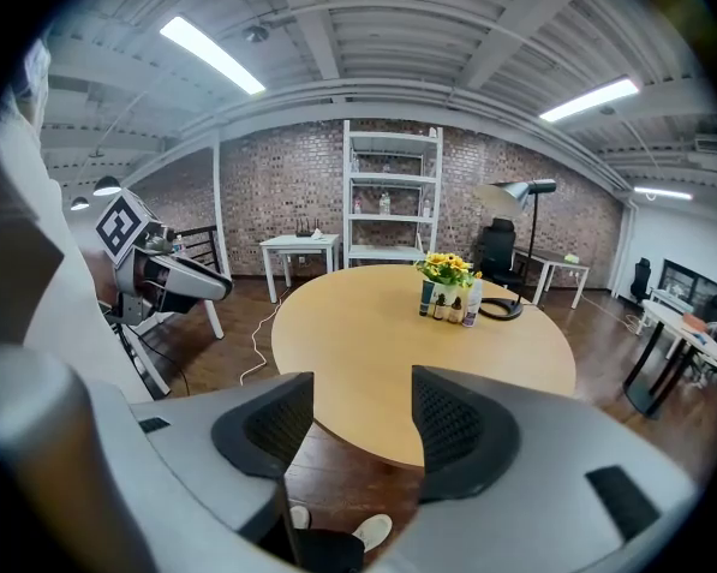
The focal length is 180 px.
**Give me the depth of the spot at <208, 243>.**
I'd say 100.2 inches.

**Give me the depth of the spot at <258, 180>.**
I'd say 92.0 inches.

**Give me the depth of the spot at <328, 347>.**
I'd say 16.6 inches.

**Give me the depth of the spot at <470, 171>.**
I'd say 80.7 inches.

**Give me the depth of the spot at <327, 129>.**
I'd say 79.5 inches.

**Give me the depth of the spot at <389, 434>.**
I'd say 9.2 inches.

